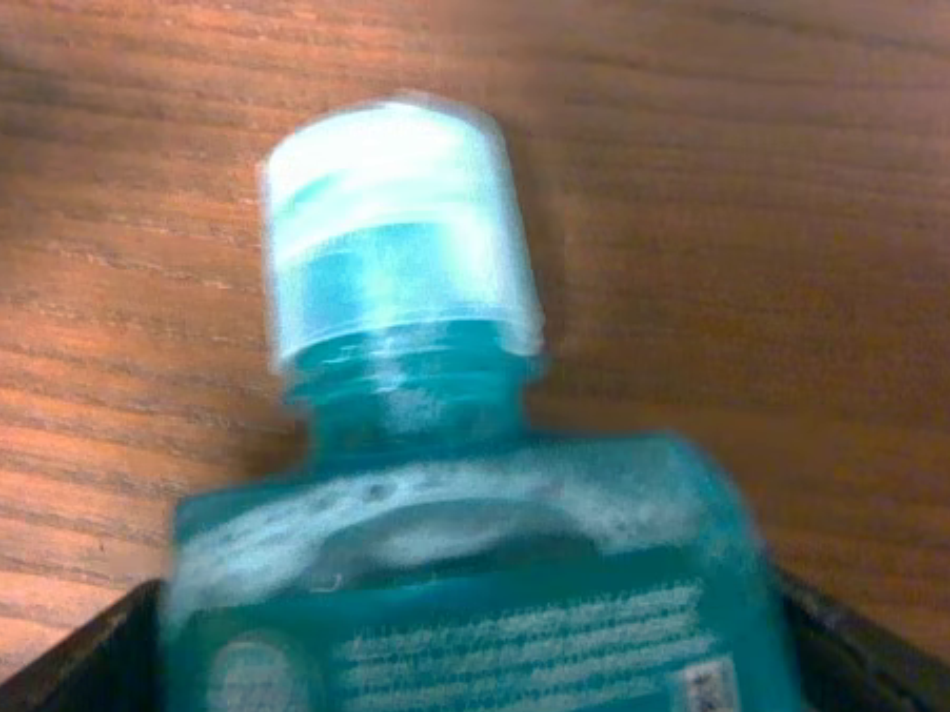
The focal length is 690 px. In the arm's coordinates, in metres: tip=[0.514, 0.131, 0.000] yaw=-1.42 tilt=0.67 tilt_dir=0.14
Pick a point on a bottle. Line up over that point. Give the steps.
Bottle: pixel (479, 590)
Spot straight below the gripper: (421, 626)
Gap right in the picture ≈ 0.005 m
Gap up in the picture ≈ 0.006 m
Picture right, in the arm's axes = (cos(yaw), sin(yaw)) = (cos(-1.42), sin(-1.42)) = (0.150, -0.989)
Picture up, in the arm's axes = (-sin(yaw), cos(yaw)) = (0.989, 0.150)
Move = gap right × picture right + gap up × picture up = 0.005 × (0.150, -0.989) + 0.006 × (0.989, 0.150) = (0.007, -0.004) m
New position = tip + move = (0.514, 0.131) + (0.007, -0.004) = (0.521, 0.127) m
Length of the move = √(0.007² + (-0.004)²) = 0.008 m
Lined up before the move (within 0.02 m)? 0.008 < 0.02, so yes
